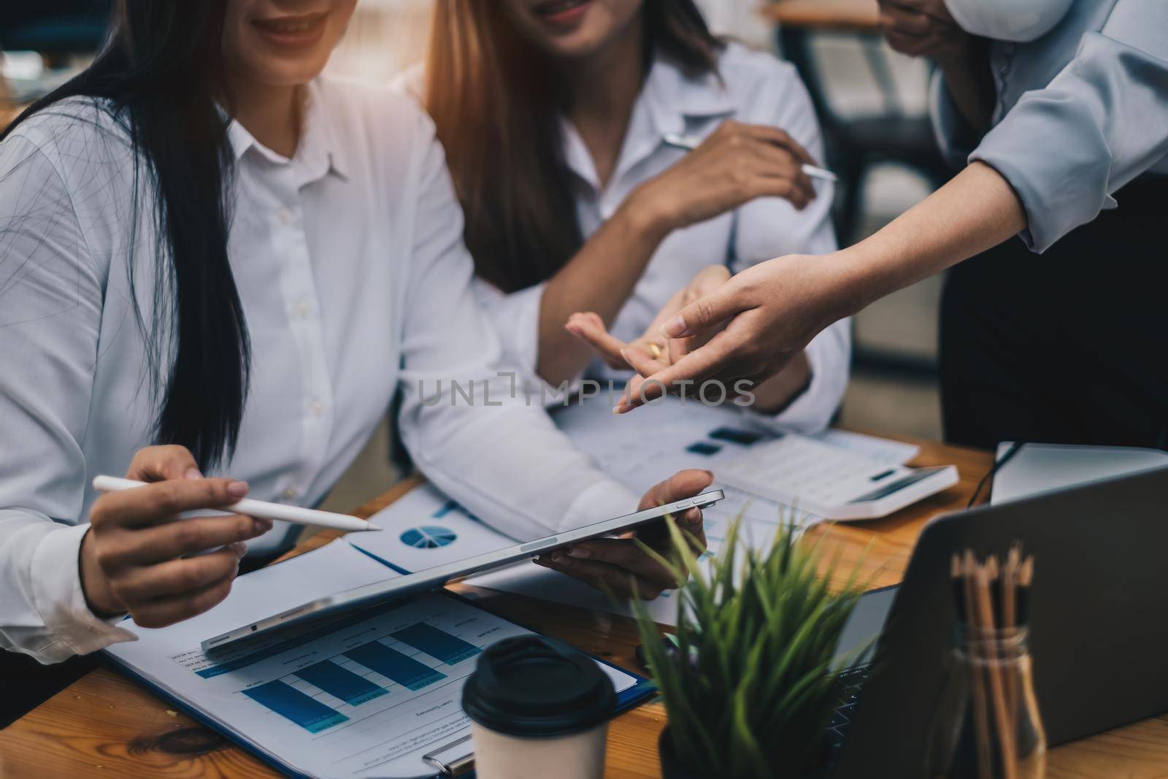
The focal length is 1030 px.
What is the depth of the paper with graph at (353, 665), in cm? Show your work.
Endpoints: (139, 631), (440, 774)
Actual size ≈ 22.7 cm
Size in the image = √((440 - 139)² + (774 - 631)²) = 333 px
Distance = focal length × actual size / size in the image = 1030 × 22.7 / 333 = 70.2 cm
